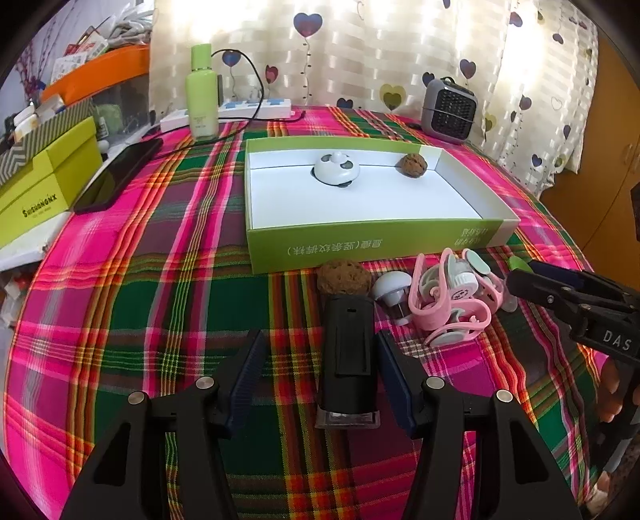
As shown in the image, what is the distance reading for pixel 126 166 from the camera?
0.224 metres

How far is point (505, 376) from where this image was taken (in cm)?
11.5

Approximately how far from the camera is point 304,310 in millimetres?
139

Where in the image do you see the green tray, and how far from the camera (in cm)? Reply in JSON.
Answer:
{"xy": [340, 246], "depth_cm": 14.6}

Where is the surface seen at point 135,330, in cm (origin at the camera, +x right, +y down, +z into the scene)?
(-11.2, 3.5, 11.6)

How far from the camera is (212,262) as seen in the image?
0.154m

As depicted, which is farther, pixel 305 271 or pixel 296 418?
pixel 305 271

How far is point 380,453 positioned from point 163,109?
683mm

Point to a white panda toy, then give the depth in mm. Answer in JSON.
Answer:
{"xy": [335, 171], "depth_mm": 217}

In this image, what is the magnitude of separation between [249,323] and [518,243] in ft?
0.917

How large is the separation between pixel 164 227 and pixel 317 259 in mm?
133

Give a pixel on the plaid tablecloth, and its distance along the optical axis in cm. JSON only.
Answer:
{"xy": [160, 304], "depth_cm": 13.0}

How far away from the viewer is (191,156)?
26.0 centimetres

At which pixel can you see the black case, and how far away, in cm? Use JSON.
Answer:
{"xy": [349, 354], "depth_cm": 10.5}

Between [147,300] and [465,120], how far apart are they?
1.879 ft

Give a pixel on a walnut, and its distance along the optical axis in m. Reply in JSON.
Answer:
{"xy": [411, 163], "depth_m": 0.245}

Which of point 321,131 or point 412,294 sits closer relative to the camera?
point 412,294

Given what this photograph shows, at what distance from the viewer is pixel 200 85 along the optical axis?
0.232 m

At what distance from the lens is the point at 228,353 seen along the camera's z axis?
0.118 metres

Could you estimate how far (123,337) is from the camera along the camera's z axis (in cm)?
11.2

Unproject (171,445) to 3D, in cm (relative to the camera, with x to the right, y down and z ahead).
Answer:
(-7.2, 8.4, 8.1)
